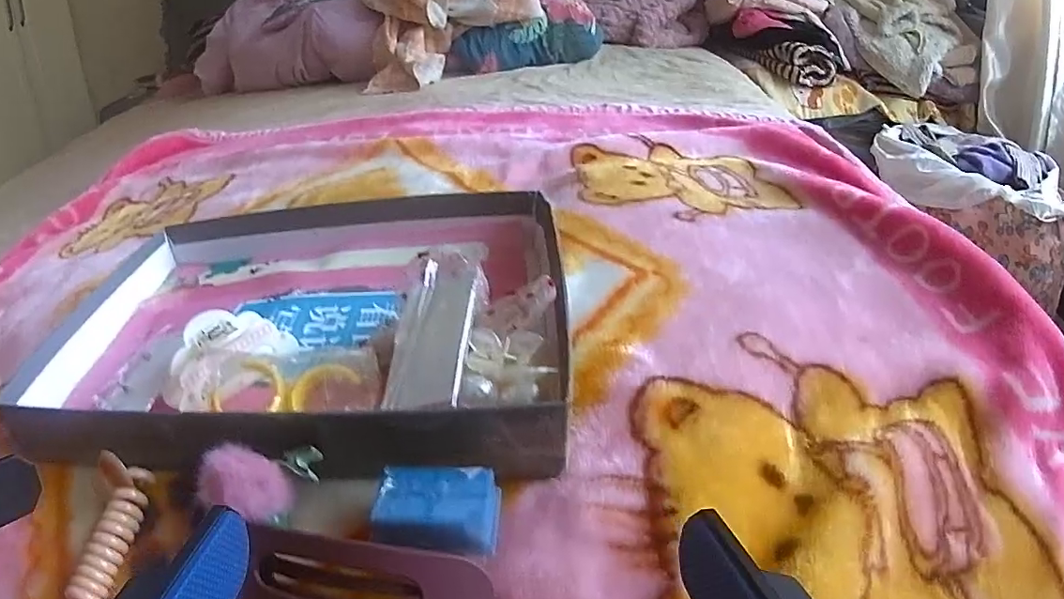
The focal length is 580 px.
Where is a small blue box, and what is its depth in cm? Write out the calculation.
Pixel: (423, 508)
Opposite edges: (375, 501), (498, 514)
Size in the image = sqrt((498 - 375)^2 + (514 - 501)^2) = 124 px
True size ≈ 4.3 cm
Depth = focal length * true size / size in the image = 580 * 4.3 / 124 = 20.1 cm
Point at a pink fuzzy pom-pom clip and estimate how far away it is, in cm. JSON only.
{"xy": [235, 479], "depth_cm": 20.5}
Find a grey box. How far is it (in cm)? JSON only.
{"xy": [517, 440], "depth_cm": 21.8}
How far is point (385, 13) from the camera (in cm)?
110.7
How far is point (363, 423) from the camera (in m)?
0.215
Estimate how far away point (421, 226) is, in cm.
40.7
